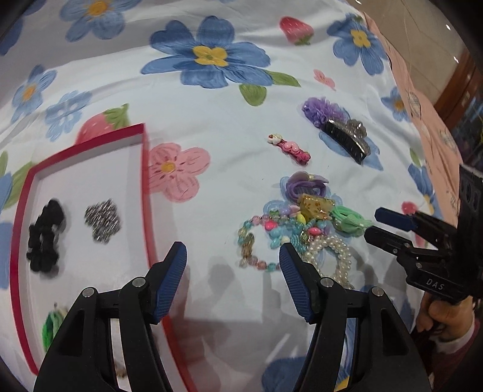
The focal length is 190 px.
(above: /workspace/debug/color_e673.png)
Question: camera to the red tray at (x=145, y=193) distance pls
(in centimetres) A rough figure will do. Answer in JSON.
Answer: {"estimate_cm": 16}

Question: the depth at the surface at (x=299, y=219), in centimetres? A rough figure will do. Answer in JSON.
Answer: {"estimate_cm": 18}

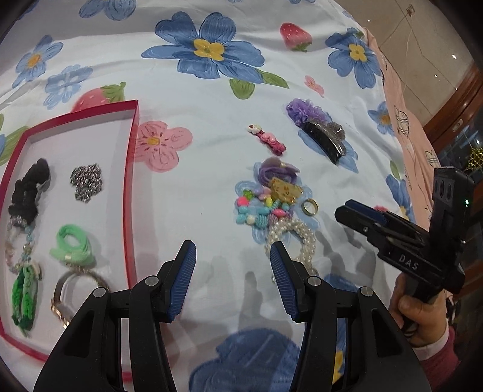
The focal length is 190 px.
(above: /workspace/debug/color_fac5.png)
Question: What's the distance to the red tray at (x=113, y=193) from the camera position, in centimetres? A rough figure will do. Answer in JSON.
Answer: {"estimate_cm": 16}

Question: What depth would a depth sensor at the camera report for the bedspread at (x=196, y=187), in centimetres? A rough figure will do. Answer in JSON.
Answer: {"estimate_cm": 19}

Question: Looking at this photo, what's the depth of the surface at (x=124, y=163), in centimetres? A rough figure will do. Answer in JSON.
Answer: {"estimate_cm": 18}

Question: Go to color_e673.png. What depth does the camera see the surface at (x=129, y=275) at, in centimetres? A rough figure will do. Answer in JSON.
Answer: {"estimate_cm": 14}

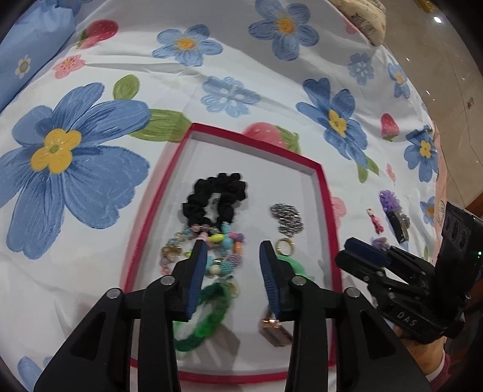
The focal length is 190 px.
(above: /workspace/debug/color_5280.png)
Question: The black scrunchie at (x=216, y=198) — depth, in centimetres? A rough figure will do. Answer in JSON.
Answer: {"estimate_cm": 21}

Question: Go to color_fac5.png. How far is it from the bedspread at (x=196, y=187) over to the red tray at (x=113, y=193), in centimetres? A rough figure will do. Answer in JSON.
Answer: {"estimate_cm": 9}

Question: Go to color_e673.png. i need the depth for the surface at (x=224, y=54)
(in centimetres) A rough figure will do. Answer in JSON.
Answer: {"estimate_cm": 32}

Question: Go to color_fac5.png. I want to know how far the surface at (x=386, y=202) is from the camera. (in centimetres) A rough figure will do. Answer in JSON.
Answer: {"estimate_cm": 30}

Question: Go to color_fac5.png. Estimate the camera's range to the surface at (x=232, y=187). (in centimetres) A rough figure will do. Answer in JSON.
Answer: {"estimate_cm": 20}

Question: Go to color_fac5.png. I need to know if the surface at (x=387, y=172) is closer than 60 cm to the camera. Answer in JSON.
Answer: {"estimate": true}

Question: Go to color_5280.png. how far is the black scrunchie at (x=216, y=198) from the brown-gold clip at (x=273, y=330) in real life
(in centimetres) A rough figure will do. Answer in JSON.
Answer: {"estimate_cm": 15}

